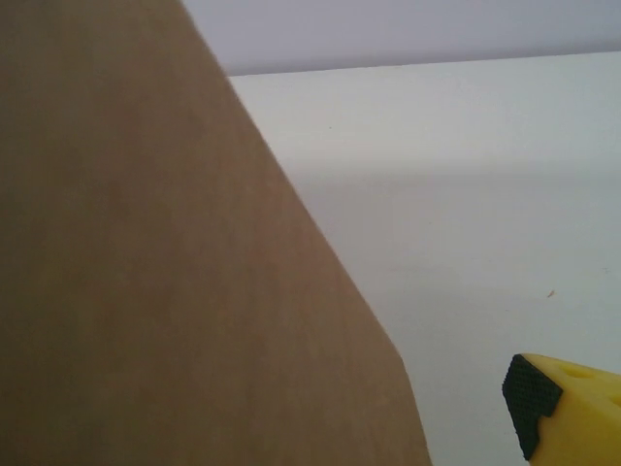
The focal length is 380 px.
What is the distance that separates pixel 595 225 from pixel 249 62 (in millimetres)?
380

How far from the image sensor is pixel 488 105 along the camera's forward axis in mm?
337

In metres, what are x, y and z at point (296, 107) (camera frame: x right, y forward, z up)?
(-0.017, 0.391, 0.129)

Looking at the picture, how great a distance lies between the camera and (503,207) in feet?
0.87

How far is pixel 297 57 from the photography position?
428 millimetres

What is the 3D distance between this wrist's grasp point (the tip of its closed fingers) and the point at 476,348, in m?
0.15

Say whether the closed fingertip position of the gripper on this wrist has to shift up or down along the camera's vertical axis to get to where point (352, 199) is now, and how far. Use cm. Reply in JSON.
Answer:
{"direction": "up", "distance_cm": 6.1}

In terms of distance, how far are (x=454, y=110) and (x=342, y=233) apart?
0.17 meters

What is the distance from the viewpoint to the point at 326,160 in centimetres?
32.9

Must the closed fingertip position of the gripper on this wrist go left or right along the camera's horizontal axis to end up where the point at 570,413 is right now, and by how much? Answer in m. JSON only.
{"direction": "right", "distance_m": 0.048}

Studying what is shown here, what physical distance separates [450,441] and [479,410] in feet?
0.07

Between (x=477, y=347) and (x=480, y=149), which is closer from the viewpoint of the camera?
(x=477, y=347)

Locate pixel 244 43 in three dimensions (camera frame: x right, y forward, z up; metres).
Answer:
(-0.077, 0.426, 0.214)

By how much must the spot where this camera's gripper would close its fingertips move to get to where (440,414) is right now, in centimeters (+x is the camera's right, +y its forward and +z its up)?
(6.3, 9.7, -5.6)

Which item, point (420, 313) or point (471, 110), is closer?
point (420, 313)

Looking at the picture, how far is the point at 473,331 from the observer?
213 mm

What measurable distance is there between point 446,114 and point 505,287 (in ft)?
0.59

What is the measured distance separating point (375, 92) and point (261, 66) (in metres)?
0.15

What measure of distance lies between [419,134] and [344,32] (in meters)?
0.15

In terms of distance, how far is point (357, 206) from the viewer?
0.950 feet

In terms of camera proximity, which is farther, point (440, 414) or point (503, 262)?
point (503, 262)

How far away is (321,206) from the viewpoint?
29.6 centimetres

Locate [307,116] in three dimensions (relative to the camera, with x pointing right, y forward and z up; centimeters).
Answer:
(-0.6, 37.8, 11.6)

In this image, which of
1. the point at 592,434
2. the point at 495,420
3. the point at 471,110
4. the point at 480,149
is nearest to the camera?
the point at 592,434

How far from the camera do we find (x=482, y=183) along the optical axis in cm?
28.2

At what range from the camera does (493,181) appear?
0.28 meters

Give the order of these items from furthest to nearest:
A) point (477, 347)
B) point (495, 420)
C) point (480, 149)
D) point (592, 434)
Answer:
point (480, 149), point (477, 347), point (495, 420), point (592, 434)
